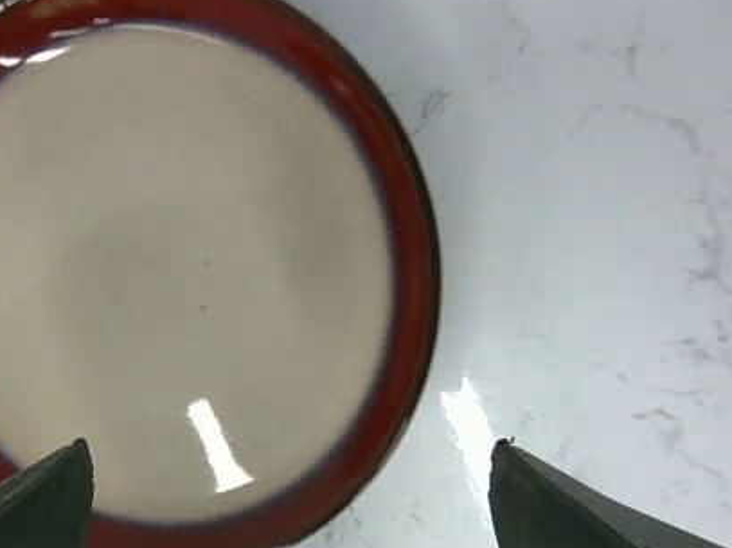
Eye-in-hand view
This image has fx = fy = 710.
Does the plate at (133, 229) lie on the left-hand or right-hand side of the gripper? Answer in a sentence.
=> To bring the tool in line with the plate at (133, 229), nudge it left.
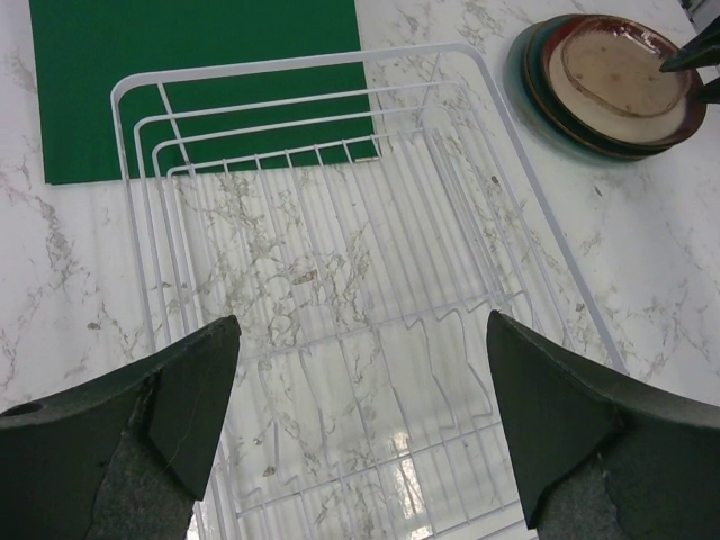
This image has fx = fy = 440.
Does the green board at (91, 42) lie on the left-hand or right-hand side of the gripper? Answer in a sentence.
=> To bring the tool in line with the green board at (91, 42), nudge it left.
